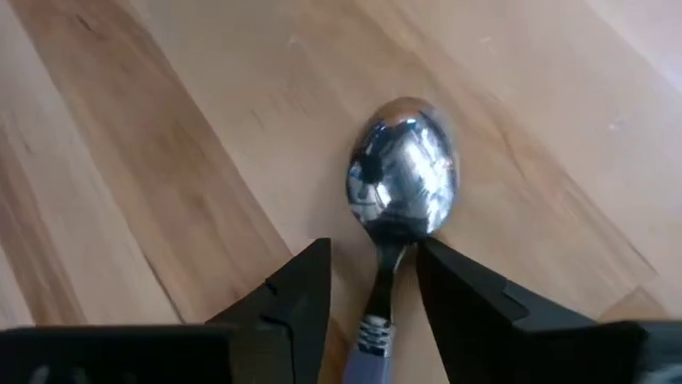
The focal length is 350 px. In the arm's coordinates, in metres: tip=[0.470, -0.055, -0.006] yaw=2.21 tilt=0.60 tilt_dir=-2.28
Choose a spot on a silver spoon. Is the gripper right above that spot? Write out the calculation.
Silver spoon: pixel (400, 187)
Going straight down, the gripper lands at: (380, 252)
Offset right in the picture ≈ 0.007 m
Offset up in the picture ≈ 0.017 m
Picture right, in the arm's axes = (cos(yaw), sin(yaw)) = (cos(2.21), sin(2.21)) = (-0.597, 0.803)
Picture up, in the arm's axes = (-sin(yaw), cos(yaw)) = (-0.803, -0.597)
Move = offset right × picture right + offset up × picture up = 0.007 × (-0.597, 0.803) + 0.017 × (-0.803, -0.597) = (-0.018, -0.005) m
Goal = tip + move = (0.470, -0.055) + (-0.018, -0.005) = (0.452, -0.060) m
Length of the move = √((-0.018)² + (-0.005)²) = 0.019 m
Lined up (within 0.02 m)? 0.019 < 0.02, so yes
